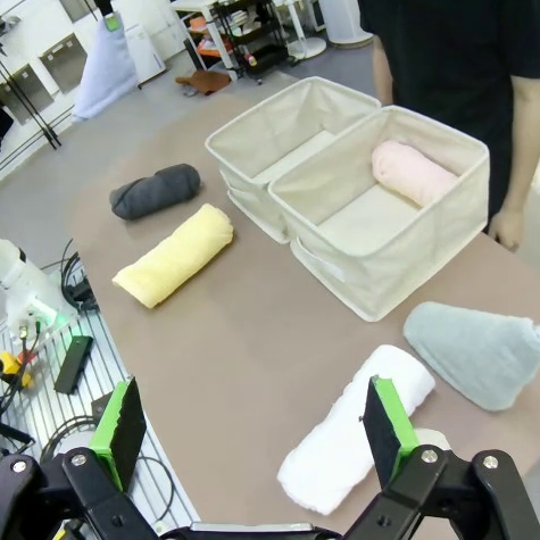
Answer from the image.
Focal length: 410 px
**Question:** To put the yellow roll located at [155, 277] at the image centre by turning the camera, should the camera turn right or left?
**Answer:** left

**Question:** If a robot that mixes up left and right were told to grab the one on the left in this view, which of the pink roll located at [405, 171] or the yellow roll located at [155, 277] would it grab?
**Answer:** the pink roll

